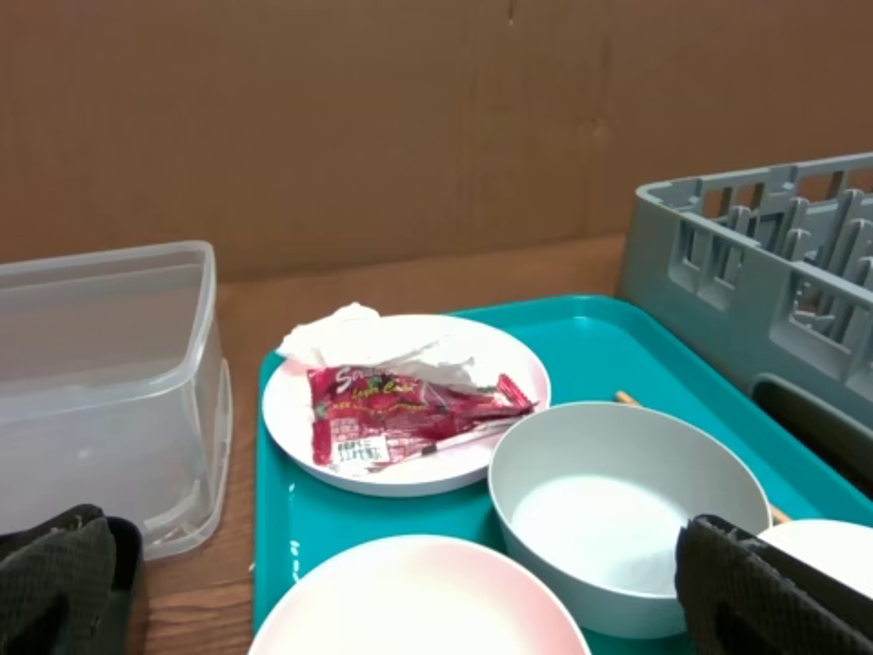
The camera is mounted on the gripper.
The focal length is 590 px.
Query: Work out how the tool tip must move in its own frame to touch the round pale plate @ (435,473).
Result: Right 0.9 inches, down 5.9 inches and forward 7.7 inches.
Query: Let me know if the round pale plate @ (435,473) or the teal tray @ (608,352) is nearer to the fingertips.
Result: The round pale plate.
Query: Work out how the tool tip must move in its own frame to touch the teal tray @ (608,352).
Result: Right 6.3 inches, down 5.5 inches and forward 12.8 inches.
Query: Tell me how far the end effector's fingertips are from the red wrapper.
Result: Around 10.0 inches.
